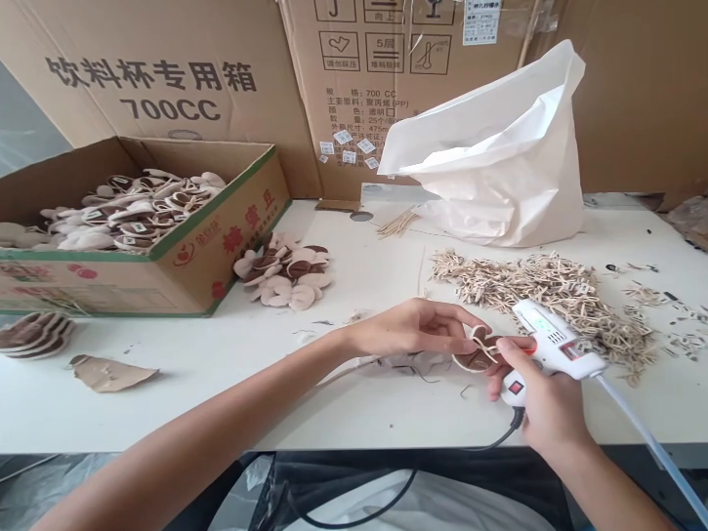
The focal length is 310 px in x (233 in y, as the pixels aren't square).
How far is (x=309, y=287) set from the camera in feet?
1.60

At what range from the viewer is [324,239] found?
615 mm

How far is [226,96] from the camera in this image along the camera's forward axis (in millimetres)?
567

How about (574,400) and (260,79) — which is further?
(260,79)

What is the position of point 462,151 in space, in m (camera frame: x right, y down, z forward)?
(0.154, -0.213, 0.404)

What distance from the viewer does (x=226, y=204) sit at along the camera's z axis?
473 mm

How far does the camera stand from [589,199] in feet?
2.20

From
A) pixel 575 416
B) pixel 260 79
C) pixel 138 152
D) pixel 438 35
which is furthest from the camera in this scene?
pixel 138 152

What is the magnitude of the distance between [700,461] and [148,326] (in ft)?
4.45

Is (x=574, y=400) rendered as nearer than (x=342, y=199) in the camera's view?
Yes

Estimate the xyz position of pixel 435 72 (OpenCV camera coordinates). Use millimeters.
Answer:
(131, -414, 459)

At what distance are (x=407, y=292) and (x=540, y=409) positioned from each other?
26.2cm

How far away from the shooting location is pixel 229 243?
49.4 centimetres

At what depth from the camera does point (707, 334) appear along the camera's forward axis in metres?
0.38

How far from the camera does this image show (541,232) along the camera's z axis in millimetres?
513

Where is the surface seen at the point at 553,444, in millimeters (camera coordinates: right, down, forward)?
(181, 216, 267)

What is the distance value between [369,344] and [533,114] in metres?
0.41

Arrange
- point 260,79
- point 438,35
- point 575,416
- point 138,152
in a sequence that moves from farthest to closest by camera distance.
1. point 138,152
2. point 260,79
3. point 438,35
4. point 575,416

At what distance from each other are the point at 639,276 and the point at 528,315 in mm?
345

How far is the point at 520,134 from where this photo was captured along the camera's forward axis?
33.5cm

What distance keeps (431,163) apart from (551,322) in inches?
13.41

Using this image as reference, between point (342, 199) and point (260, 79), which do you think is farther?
point (342, 199)

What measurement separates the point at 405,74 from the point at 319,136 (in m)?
0.22
